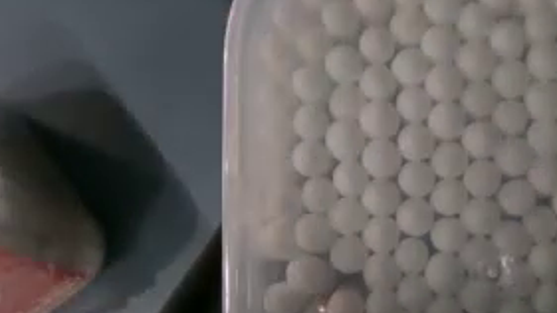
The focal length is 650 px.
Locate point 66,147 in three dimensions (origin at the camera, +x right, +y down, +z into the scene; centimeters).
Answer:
(-7.8, -0.3, 26.9)

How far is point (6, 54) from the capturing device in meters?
0.286

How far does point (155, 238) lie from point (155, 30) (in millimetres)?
86

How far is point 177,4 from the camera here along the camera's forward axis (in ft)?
0.929

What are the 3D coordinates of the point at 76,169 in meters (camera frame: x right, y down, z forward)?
(-0.074, 0.006, 0.265)

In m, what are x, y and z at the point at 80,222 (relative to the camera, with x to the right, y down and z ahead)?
(-0.064, 0.023, 0.234)

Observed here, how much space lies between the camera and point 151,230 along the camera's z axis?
9.93 inches

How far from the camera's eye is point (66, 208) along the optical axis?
0.743ft

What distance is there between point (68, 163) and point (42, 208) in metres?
0.062

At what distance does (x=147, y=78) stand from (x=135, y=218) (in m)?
0.057

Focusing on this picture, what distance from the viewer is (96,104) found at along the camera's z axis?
27.3cm

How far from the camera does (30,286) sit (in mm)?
211

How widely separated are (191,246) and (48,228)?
0.176ft

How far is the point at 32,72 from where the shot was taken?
0.924 ft

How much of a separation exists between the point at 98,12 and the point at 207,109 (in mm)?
63

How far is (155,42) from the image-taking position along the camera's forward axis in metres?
0.278

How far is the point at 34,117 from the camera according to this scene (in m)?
0.275
